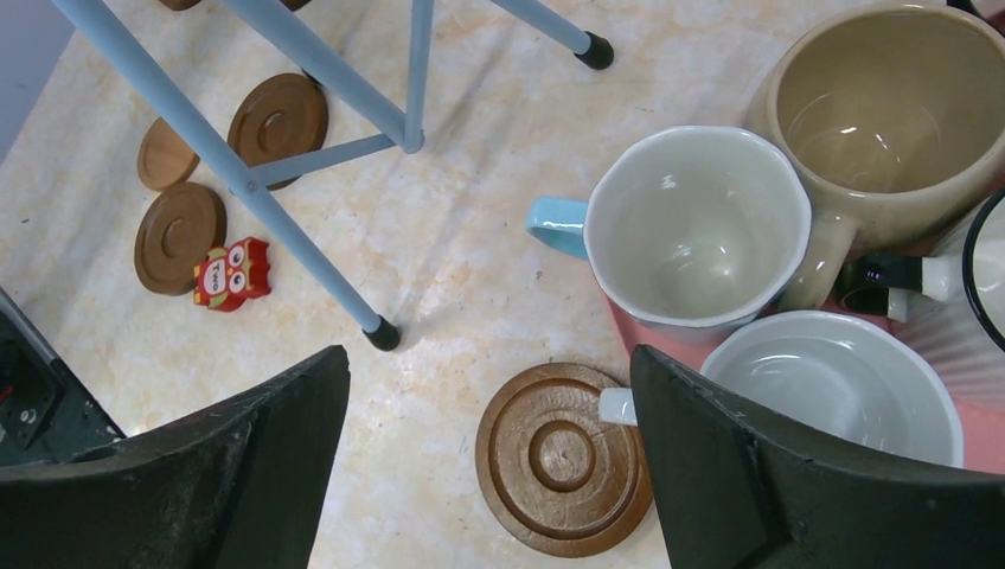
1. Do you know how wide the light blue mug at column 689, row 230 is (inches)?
3.2 inches
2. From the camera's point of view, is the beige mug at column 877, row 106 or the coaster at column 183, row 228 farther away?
The coaster
